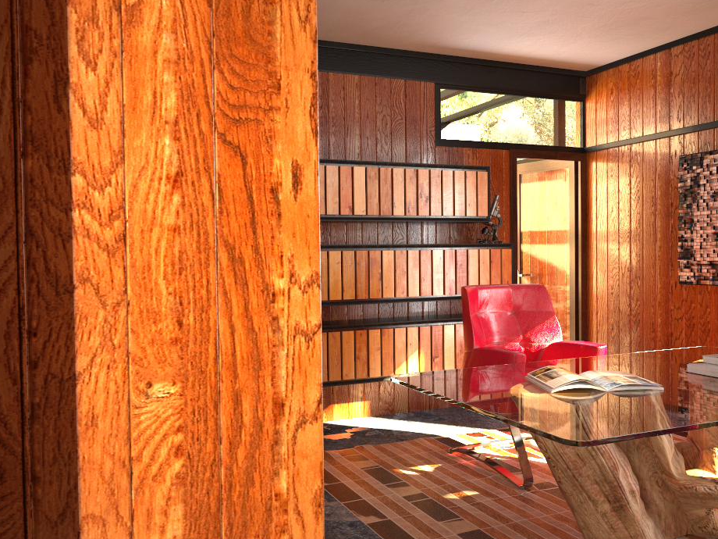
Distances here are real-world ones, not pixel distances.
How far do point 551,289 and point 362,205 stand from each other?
2.22 metres

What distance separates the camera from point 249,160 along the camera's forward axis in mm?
964

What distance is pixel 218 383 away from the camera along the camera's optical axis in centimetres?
95

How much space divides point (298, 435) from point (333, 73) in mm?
4027

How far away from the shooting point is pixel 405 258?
4.59 metres

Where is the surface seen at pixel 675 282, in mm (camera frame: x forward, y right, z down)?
(4834, 2201, 90)

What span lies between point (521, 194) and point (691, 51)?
185 centimetres

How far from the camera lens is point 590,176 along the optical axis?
5.57 metres

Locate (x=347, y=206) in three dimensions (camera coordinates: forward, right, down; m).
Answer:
(4.42, -0.07, -0.40)

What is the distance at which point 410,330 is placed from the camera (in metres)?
4.62

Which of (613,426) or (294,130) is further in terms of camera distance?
(613,426)

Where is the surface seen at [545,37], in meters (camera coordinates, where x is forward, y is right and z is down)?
(4.67, 1.26, -1.56)

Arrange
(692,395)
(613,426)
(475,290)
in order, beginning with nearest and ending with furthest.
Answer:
(613,426)
(692,395)
(475,290)

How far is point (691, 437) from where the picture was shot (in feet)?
10.0

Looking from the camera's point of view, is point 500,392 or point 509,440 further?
point 509,440

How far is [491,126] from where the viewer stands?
5.26 metres

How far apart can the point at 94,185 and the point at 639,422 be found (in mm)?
1762

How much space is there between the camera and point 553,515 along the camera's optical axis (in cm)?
299

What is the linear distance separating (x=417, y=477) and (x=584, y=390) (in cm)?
128

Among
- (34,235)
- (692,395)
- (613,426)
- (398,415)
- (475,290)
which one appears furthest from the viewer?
(398,415)

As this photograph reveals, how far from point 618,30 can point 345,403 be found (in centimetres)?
307

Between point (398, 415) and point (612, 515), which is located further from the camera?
point (398, 415)

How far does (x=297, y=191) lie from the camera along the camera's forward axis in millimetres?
994
